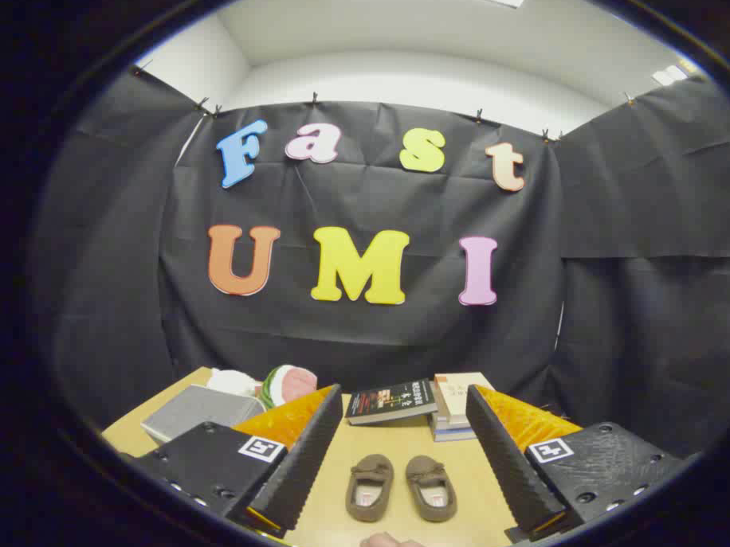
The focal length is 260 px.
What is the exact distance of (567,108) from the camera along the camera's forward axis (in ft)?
2.788

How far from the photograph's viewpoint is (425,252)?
94.4 cm

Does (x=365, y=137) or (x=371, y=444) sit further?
(x=365, y=137)

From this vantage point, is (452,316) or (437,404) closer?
(437,404)

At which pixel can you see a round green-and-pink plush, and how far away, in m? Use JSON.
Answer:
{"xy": [288, 383], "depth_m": 0.655}

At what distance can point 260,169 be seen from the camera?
99.3cm

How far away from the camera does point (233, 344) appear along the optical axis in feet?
3.121

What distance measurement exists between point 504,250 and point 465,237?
17.7 cm

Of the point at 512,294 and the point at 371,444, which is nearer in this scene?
the point at 371,444

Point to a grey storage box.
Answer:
(189, 412)

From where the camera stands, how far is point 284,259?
97.7cm

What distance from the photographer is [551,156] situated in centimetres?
88.3

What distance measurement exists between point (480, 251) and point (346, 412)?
81.8cm

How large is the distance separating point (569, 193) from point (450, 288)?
75.6 centimetres

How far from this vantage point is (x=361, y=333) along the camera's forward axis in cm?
94.6

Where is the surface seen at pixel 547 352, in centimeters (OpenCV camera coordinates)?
(76.9, 40.2, 85.2)

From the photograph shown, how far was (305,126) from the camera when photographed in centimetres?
97.1

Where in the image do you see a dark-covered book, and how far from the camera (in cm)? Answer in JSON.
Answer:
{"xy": [391, 401], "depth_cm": 64.9}

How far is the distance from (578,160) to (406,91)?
2.984 feet

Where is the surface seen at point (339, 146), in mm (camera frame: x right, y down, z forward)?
(-137, -614, 971)
